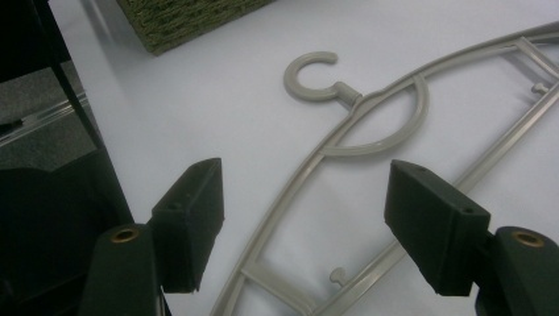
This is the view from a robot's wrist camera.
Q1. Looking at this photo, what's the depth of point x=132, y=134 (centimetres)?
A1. 25.9 centimetres

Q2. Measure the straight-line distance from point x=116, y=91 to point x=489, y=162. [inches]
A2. 13.3 inches

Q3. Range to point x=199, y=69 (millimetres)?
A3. 296 millimetres

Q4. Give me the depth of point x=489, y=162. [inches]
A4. 8.3 inches

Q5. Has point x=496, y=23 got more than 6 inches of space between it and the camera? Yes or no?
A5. yes

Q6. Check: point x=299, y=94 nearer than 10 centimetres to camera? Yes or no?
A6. no

